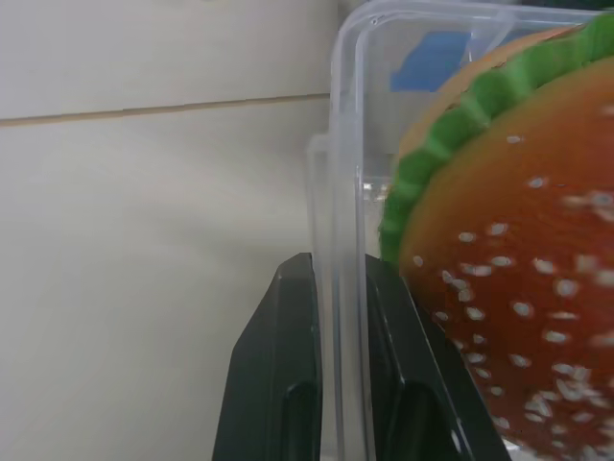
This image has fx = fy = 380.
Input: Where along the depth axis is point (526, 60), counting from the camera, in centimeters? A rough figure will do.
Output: 7cm
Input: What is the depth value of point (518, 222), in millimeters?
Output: 64mm
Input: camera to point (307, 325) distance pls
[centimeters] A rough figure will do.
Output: 7cm
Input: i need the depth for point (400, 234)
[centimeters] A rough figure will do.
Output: 9cm
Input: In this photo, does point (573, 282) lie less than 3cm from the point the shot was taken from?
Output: nope
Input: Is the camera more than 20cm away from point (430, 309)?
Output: nope
